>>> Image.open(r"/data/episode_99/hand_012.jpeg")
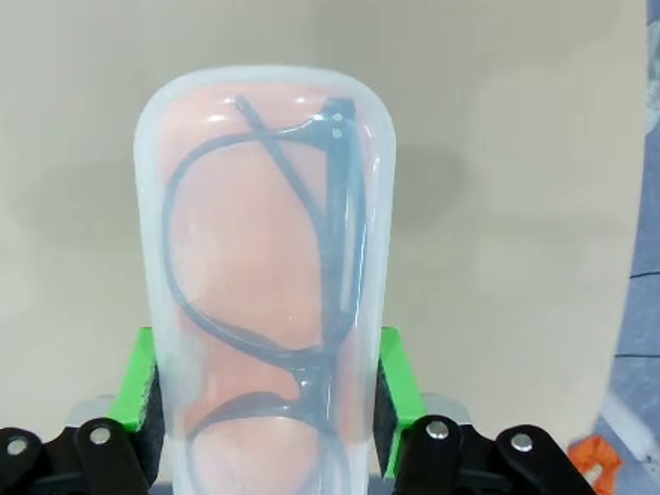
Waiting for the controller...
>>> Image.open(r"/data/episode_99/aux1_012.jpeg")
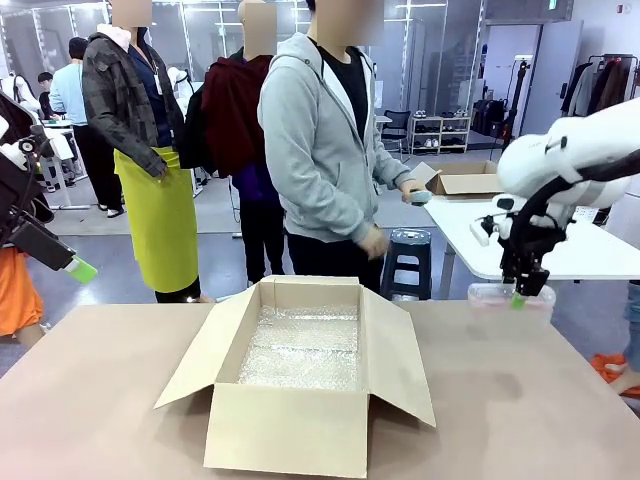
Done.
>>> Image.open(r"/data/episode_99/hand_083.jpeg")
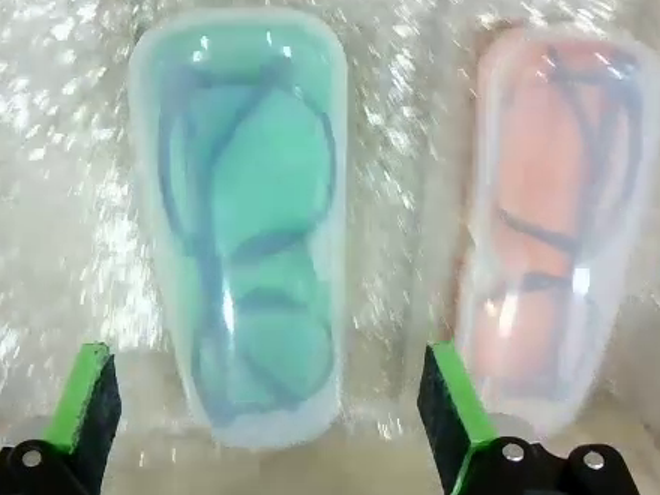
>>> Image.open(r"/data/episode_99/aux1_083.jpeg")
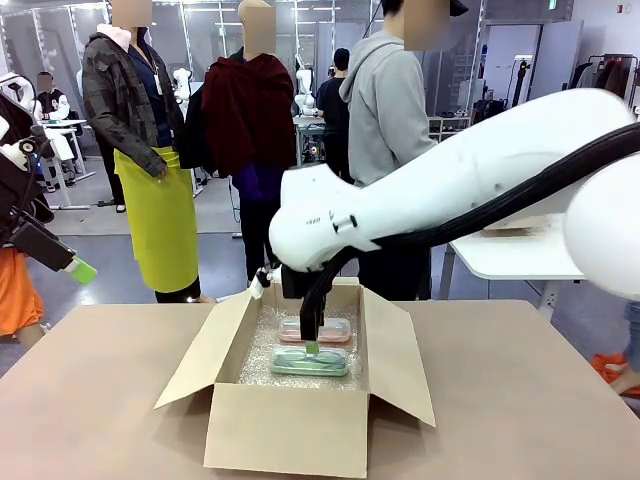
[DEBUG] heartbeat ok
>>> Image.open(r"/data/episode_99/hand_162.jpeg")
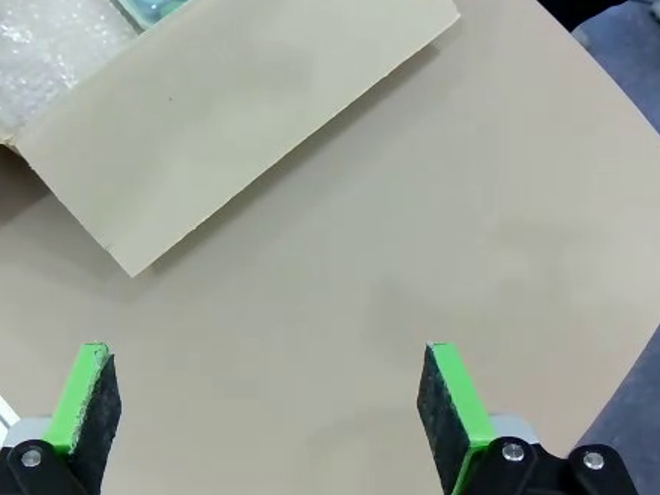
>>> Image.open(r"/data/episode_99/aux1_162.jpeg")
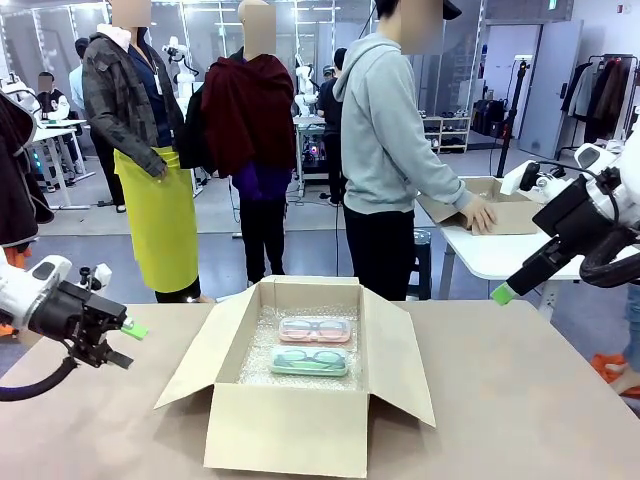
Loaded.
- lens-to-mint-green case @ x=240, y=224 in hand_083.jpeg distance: 16.5 cm.
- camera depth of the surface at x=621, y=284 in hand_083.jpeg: 18.4 cm.
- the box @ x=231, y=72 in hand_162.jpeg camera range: 35.4 cm.
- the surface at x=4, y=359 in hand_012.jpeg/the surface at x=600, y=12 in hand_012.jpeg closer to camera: The surface at x=600, y=12 in hand_012.jpeg.
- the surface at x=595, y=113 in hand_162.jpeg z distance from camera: 47.0 cm.
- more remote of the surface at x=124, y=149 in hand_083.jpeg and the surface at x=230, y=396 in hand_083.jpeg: The surface at x=230, y=396 in hand_083.jpeg.
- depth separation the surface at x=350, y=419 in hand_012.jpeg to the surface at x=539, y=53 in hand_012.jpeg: 11.8 cm.
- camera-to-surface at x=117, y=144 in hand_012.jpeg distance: 25.2 cm.
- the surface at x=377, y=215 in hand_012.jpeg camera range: 12.5 cm.
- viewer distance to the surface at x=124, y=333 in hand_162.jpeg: 39.7 cm.
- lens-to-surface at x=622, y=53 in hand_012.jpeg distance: 25.8 cm.
